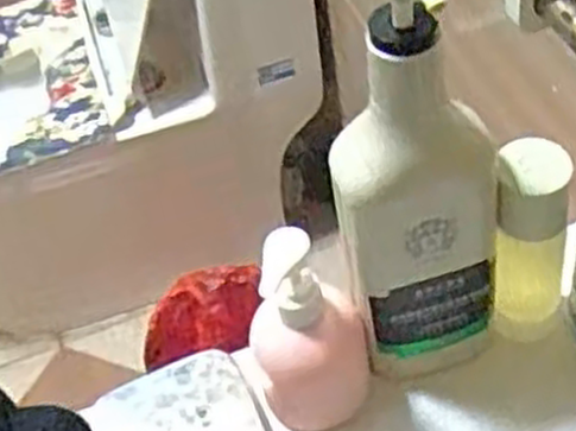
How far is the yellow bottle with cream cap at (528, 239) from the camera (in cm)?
55.8
